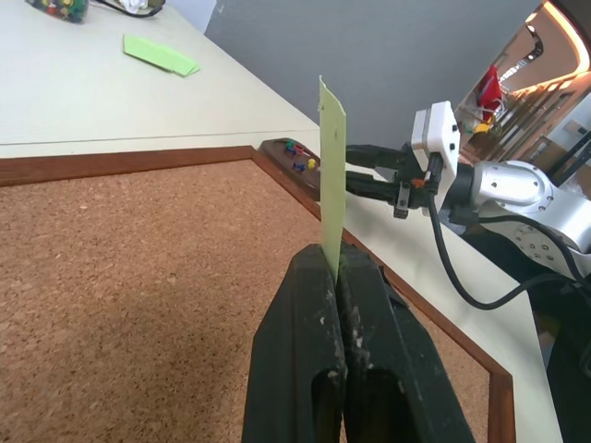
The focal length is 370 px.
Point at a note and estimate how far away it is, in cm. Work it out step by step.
Pixel: (331, 219)
Opposite edges: (332, 93), (335, 280)
Span in the image = sqrt((335 - 332)^2 + (280 - 93)^2) = 187 px
Physical span ≈ 4.0 cm
Distance from the camera = focal length * physical span / span in the image = 370 * 4.0 / 187 = 7.9 cm
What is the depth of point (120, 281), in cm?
15.9
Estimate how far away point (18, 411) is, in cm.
10.7
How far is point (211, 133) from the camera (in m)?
0.371
